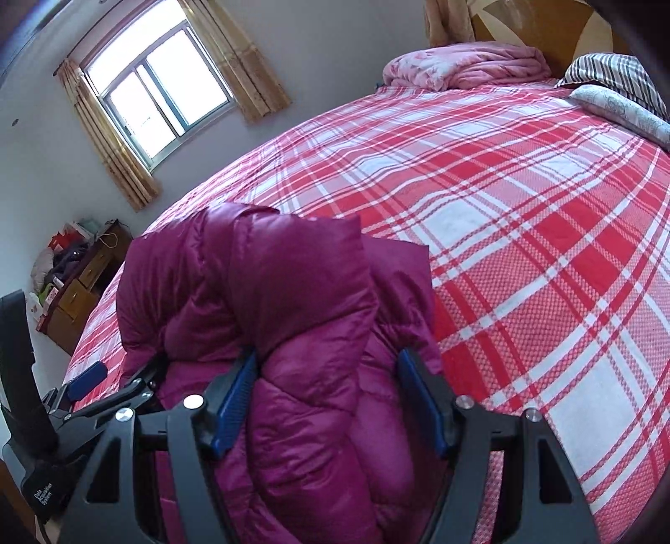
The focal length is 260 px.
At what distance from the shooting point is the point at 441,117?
0.346 metres

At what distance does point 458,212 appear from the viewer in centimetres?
17.8

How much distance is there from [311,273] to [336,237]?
0.018 meters

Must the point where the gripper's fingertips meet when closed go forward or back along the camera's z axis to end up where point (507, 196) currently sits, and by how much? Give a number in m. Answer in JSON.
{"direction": "forward", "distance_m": 0.034}

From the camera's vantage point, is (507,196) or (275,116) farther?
(275,116)

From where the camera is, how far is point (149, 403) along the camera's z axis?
0.102m

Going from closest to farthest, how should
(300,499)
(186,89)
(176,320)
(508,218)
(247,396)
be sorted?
1. (300,499)
2. (247,396)
3. (176,320)
4. (508,218)
5. (186,89)

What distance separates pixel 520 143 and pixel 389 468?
0.343 meters

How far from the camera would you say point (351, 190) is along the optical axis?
0.275 metres

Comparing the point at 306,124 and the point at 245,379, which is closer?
the point at 245,379

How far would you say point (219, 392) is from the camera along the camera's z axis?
0.256 ft

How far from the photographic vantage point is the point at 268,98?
4.513 feet

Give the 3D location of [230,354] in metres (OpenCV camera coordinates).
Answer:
(-0.047, 0.033, 0.116)

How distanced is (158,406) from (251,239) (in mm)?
105

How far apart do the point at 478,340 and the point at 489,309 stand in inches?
0.80

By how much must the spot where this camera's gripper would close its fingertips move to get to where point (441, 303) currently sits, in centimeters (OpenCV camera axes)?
(6.4, -2.7, 0.7)

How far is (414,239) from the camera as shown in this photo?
0.592 ft

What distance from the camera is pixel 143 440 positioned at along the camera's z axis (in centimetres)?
5.6

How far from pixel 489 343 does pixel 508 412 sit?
3.7cm

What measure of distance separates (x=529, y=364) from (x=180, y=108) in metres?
2.325

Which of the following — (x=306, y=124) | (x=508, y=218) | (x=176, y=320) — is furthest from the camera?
(x=306, y=124)

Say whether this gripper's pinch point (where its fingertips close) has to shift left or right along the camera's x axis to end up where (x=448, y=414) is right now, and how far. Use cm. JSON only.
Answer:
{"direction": "right", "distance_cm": 3.7}

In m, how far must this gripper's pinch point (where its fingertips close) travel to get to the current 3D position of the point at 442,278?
0.083

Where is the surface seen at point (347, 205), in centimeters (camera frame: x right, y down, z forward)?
(2.1, -8.4, 25.7)

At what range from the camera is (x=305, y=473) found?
2.70 inches

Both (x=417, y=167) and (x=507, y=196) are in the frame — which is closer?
(x=507, y=196)

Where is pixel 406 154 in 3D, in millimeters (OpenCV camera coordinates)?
(102, -170, 288)
